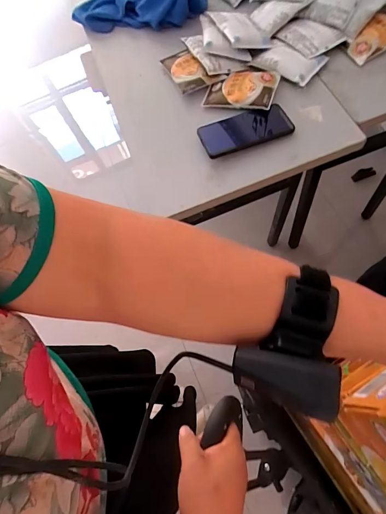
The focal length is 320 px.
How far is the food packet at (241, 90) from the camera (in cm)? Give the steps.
Endpoints: (207, 89), (276, 90)
Physical size ≈ 13.2 cm
Size in the image = √((276 - 207)² + (90 - 89)²) = 69 px
Depth = focal length · physical size / size in the image = 320 · 13.2 / 69 = 61.2 cm
